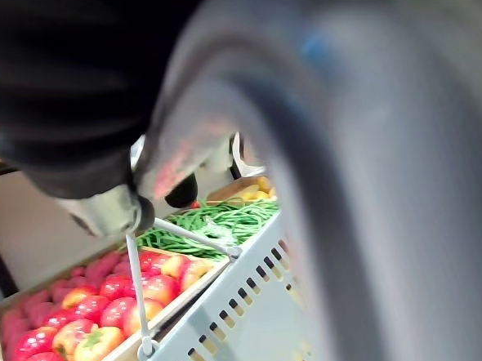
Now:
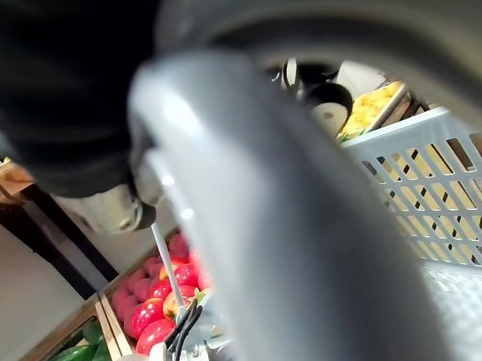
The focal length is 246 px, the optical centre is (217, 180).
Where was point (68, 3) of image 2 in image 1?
on the gripper
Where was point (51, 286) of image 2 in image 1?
out of view
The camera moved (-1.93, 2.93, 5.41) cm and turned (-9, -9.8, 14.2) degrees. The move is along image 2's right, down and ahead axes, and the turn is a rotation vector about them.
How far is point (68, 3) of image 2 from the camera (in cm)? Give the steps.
In image 1: it moves with the camera, so can't triangulate
Depth ≈ 4.3 cm
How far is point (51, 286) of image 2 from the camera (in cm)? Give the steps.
In image 1: out of view, so can't triangulate
Depth ≈ 86.5 cm
